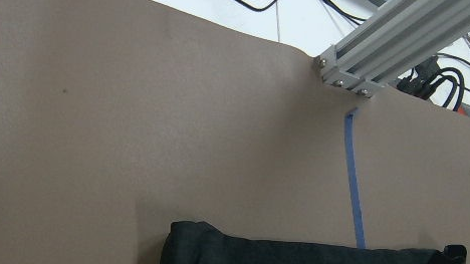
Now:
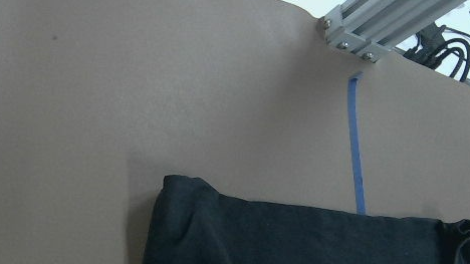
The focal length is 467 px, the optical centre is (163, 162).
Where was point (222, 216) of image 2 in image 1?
[227, 257]
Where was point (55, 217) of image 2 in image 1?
out of view
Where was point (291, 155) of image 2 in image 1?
[292, 192]
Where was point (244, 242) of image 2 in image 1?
out of view
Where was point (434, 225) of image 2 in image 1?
[432, 255]
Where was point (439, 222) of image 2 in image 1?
[436, 252]
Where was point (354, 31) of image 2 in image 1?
[348, 70]
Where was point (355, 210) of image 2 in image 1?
[354, 243]
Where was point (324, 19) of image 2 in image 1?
[320, 58]
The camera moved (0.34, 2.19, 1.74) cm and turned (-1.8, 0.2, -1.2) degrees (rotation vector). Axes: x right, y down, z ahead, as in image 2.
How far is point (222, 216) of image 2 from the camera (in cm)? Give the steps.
In image 1: (227, 257)
Lens distortion: small
Corrected for the turn = (227, 257) rotated by (1.8, -0.2, 1.2) degrees = (223, 243)
Shift in y = 243 - 216 = 27 px
Pixels from centre = 243 - 162 = 81 px
Depth = (focal length * move down - pixels from centre * move ahead) / shift = (467 * 2.19 - 81 * 1.74) / 27 = (1022.73 - 140.94) / 27 = 881.79 / 27 = 32.7 cm
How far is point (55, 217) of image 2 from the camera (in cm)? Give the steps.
In image 1: out of view, so can't triangulate
Estimated depth: about 28.8 cm
